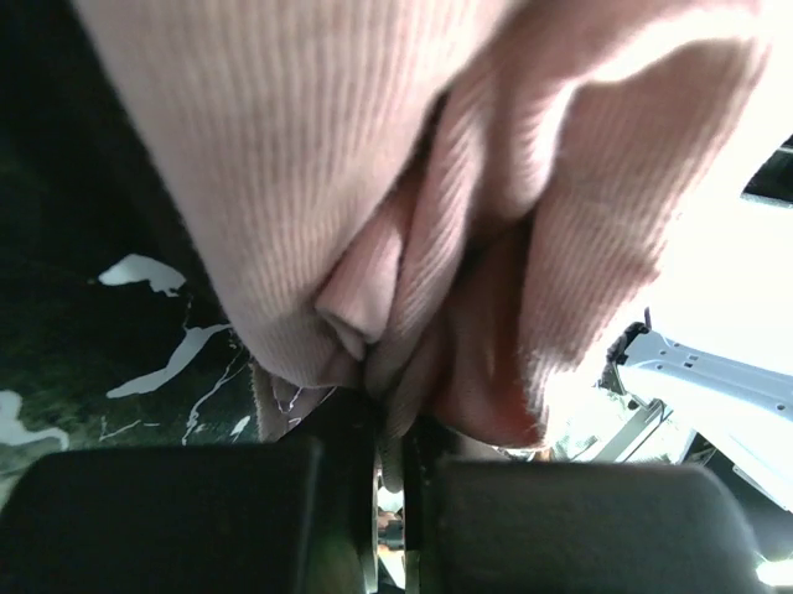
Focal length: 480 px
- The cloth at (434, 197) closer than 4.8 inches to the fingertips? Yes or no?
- Yes.
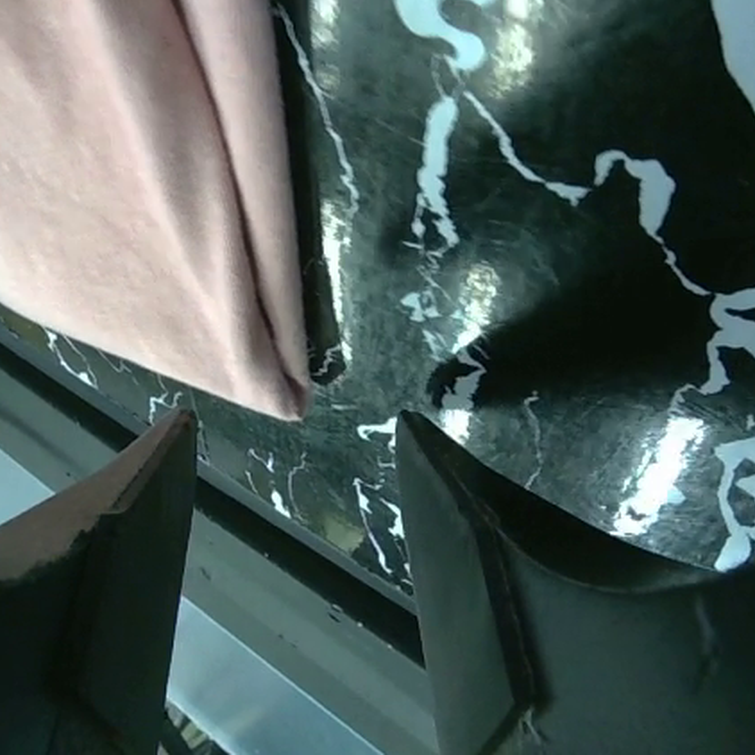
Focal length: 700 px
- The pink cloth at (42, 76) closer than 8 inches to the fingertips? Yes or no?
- Yes.
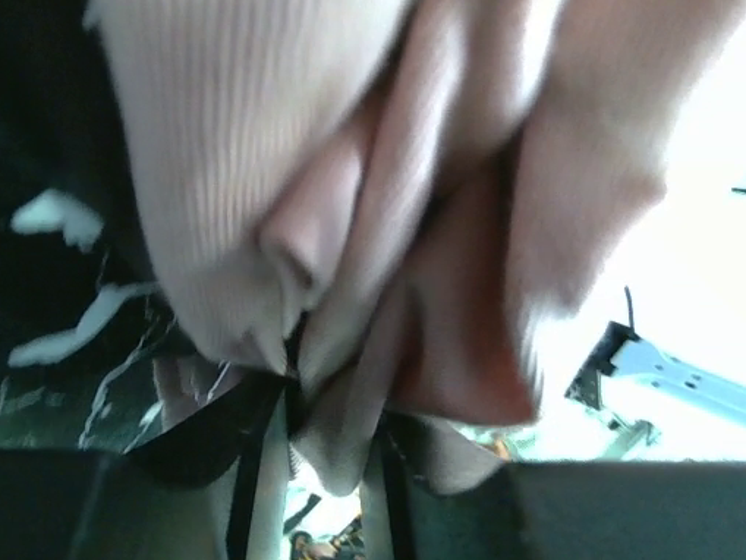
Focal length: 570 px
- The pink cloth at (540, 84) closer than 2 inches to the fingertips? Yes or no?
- No.
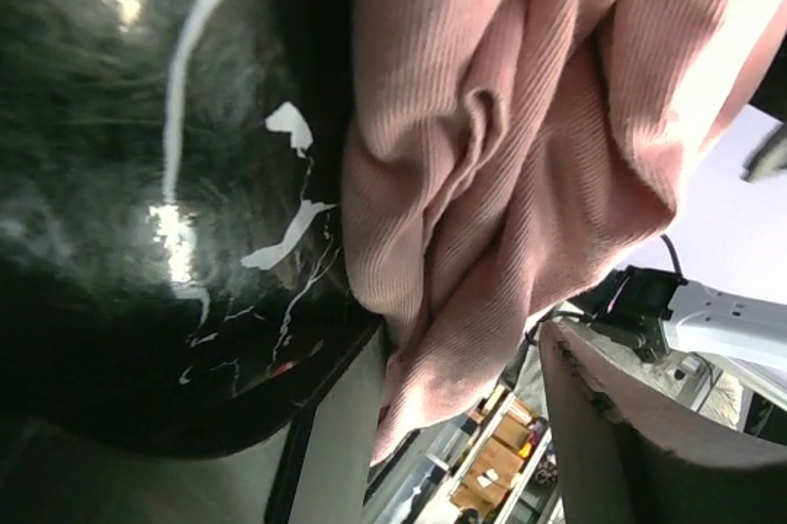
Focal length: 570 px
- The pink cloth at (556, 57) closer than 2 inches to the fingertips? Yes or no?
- No.
